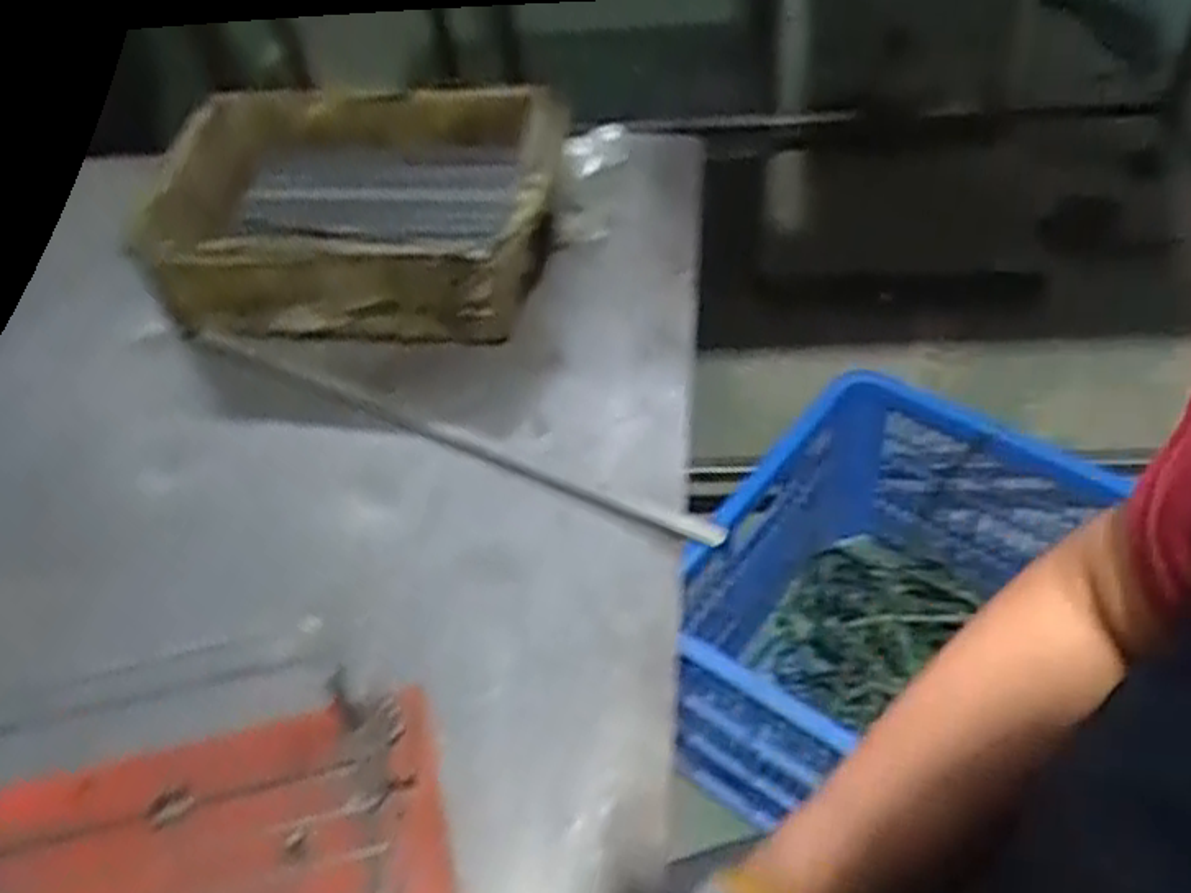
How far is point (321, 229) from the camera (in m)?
0.654
